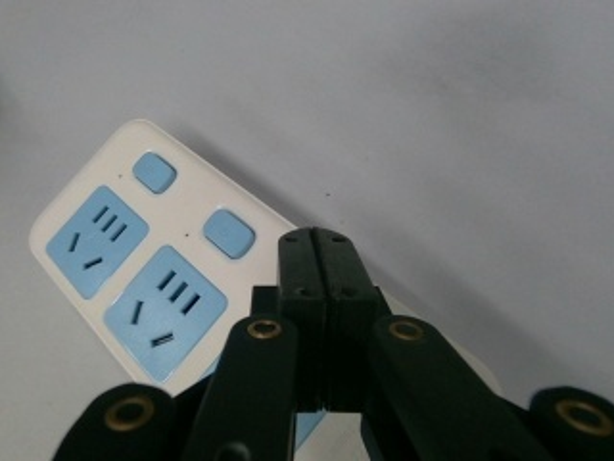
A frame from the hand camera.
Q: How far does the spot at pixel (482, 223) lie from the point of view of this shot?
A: 6.0 inches
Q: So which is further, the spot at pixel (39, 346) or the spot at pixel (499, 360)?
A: the spot at pixel (39, 346)
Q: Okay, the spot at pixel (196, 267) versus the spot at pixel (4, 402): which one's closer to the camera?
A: the spot at pixel (196, 267)
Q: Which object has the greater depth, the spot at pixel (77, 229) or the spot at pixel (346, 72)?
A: the spot at pixel (346, 72)
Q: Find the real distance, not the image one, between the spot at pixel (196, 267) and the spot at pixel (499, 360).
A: 4.0 inches
